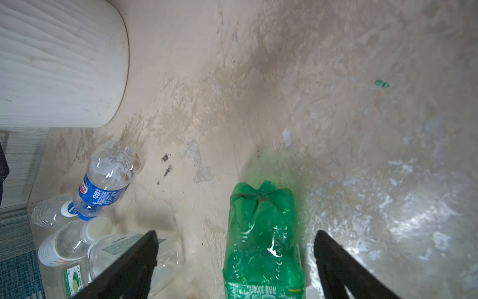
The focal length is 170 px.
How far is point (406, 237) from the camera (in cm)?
12.1
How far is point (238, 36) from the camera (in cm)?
18.3
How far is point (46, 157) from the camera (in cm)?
51.4
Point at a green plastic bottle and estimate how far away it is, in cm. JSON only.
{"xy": [263, 271], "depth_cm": 13.6}
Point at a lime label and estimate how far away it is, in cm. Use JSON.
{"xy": [73, 283], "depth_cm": 32.4}
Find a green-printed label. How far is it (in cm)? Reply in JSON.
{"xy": [244, 289], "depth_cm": 14.1}
